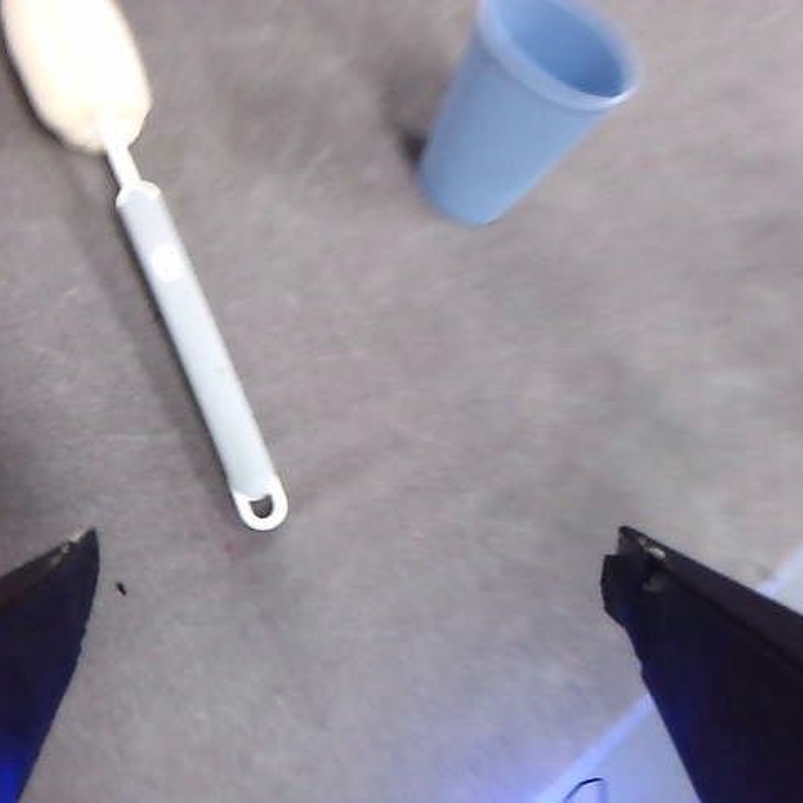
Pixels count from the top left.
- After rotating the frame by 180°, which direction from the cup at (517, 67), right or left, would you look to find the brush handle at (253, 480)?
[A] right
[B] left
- [A]
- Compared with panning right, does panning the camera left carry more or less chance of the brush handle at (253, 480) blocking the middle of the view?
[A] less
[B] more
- [B]
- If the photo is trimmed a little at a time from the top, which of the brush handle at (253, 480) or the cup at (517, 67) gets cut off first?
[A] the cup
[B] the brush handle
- [A]
